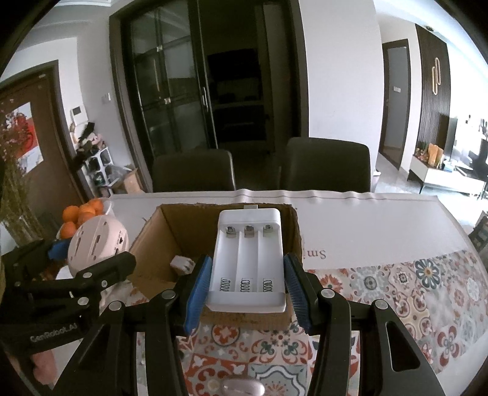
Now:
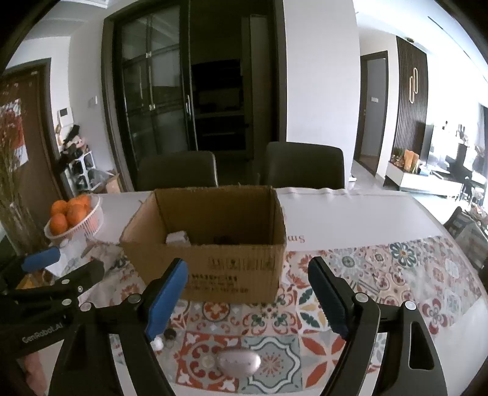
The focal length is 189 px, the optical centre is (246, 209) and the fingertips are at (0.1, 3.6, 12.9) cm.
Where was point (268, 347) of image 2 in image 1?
[275, 375]
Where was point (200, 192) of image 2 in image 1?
[211, 207]
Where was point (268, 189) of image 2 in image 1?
[284, 203]
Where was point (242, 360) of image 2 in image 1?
[246, 388]
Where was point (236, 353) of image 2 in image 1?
[241, 381]
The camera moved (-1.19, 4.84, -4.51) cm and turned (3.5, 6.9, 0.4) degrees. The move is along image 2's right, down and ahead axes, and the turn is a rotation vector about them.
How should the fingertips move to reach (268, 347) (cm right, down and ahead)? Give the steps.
Match in image 1: (275, 375)
Lens distortion: too large to triangulate
Depth by eye ≈ 22.8 cm
Right of the camera ≈ 3.3 cm
Down from the camera ≈ 20.8 cm
Offset = (right, down, depth) - fingertips = (3.3, 20.8, 22.8) - (0.1, 3.6, 12.9) = (3.2, 17.2, 9.9) cm
Would the fingertips close on that exact spot? no
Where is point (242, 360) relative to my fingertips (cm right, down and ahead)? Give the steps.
Match in image 1: (246, 388)
Lens distortion: too large to triangulate
Depth by eye ≈ 19.1 cm
Right of the camera ≈ -0.5 cm
Down from the camera ≈ 20.0 cm
Offset = (right, down, depth) - fingertips = (-0.5, 20.0, 19.1) - (0.1, 3.6, 12.9) = (-0.6, 16.4, 6.2) cm
Would the fingertips close on that exact spot? no
